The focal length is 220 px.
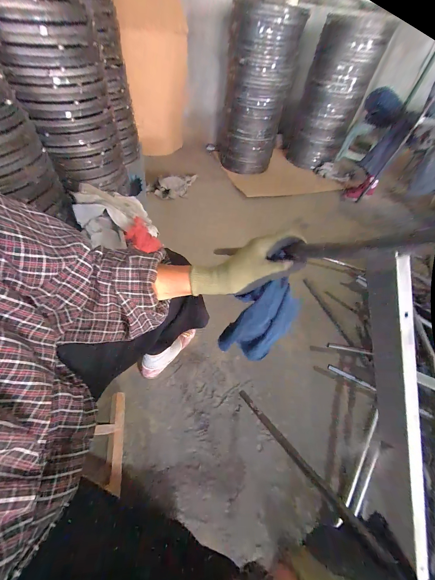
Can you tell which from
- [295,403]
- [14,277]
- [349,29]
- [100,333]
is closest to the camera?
[14,277]

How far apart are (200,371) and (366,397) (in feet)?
1.887

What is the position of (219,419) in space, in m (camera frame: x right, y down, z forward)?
(0.008, 0.414, 0.691)

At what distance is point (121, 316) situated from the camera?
0.356 m

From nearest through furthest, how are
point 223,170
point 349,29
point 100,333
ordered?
point 100,333
point 349,29
point 223,170

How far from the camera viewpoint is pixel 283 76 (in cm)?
121.4

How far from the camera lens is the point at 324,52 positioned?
1220 millimetres

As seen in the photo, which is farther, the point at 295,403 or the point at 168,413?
the point at 295,403

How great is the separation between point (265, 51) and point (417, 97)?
1.501 metres

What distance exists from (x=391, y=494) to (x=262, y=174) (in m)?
1.859

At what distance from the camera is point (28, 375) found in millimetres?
217

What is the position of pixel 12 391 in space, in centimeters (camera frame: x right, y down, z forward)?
(-19.9, 9.9, 20.9)

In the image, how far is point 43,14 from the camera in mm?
685

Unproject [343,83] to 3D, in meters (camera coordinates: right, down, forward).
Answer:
(0.731, -1.194, 1.247)

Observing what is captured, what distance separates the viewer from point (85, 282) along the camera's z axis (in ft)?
0.985

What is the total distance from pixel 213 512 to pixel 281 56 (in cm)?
190.6

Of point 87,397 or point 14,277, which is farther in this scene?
point 87,397

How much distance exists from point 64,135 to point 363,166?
1.808 metres

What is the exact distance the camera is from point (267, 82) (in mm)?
1211

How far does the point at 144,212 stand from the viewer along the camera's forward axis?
1.028 metres

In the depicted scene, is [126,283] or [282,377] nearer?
[126,283]

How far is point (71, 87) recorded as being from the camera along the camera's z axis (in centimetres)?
79.2

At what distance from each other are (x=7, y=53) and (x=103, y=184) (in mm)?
443
